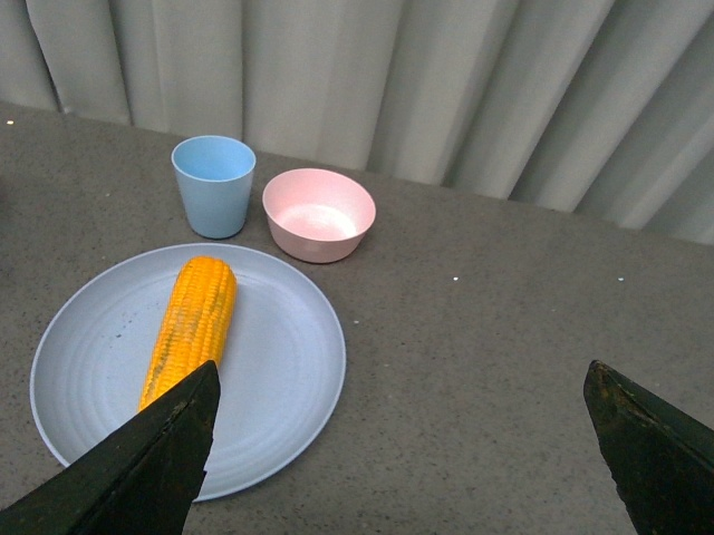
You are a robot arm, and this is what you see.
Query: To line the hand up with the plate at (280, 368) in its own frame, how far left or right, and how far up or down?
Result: 72 millimetres left / 183 millimetres down
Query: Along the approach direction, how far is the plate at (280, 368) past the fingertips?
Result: around 203 millimetres
